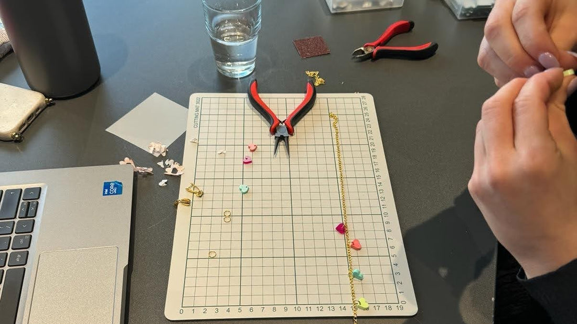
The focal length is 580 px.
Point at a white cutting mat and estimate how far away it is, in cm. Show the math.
Location: (286, 214)
Endpoints: (183, 174), (407, 265)
Span in pixels = √((407 - 183)² + (265 - 174)²) = 242 px
Physical span ≈ 23.2 cm
Depth = focal length · physical span / span in pixels = 580 · 23.2 / 242 = 55.6 cm
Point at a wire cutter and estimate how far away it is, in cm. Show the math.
Location: (392, 50)
Endpoints: (353, 51), (436, 43)
Span in pixels = √((436 - 353)² + (51 - 43)²) = 83 px
Physical span ≈ 10.4 cm
Depth = focal length · physical span / span in pixels = 580 · 10.4 / 83 = 72.7 cm
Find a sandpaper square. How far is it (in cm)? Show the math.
Location: (311, 46)
Endpoints: (294, 46), (330, 50)
Span in pixels = √((330 - 294)² + (50 - 46)²) = 36 px
Physical span ≈ 4.6 cm
Depth = focal length · physical span / span in pixels = 580 · 4.6 / 36 = 74.1 cm
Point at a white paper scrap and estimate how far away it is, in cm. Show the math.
Location: (151, 122)
Endpoints: (106, 131), (188, 114)
Span in pixels = √((188 - 106)² + (131 - 114)²) = 84 px
Physical span ≈ 9.1 cm
Depth = focal length · physical span / span in pixels = 580 · 9.1 / 84 = 62.8 cm
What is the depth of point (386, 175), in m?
0.60
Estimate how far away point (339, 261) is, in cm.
53.3
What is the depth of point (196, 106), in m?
0.65
